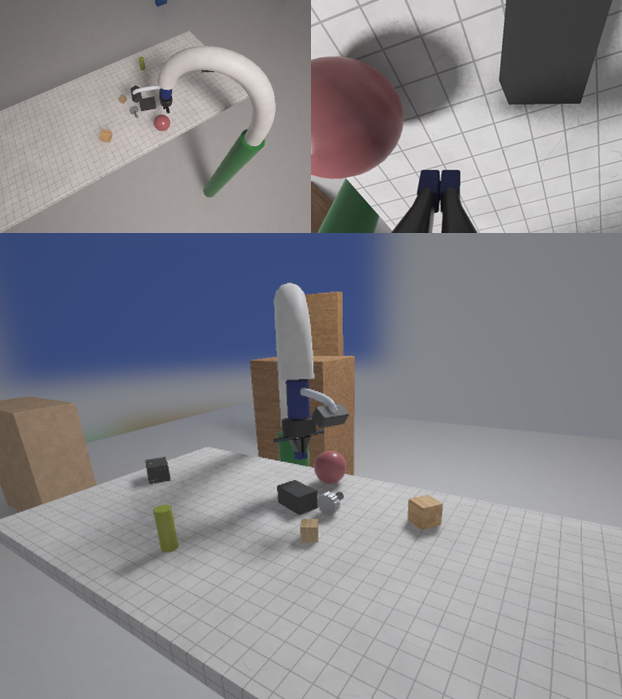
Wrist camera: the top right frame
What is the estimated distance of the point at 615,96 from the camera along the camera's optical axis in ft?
0.57

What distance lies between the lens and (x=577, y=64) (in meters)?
0.12

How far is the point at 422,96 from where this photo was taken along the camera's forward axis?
0.17 meters

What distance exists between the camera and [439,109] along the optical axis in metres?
0.17

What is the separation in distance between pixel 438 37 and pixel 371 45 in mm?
41

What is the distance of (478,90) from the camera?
0.546 ft

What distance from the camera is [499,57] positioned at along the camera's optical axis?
15.5 centimetres

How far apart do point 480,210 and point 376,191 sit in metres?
0.10

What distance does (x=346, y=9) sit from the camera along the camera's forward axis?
0.14 m

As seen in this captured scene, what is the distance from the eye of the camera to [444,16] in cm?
14.1

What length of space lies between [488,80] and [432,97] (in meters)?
0.04

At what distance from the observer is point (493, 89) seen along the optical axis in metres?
0.17

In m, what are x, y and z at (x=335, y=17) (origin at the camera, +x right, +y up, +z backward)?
(-0.075, 0.056, -0.139)

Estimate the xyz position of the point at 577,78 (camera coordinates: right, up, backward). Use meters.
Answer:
(0.059, 0.020, -0.127)

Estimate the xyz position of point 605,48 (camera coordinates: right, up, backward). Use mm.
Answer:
(89, 43, -155)
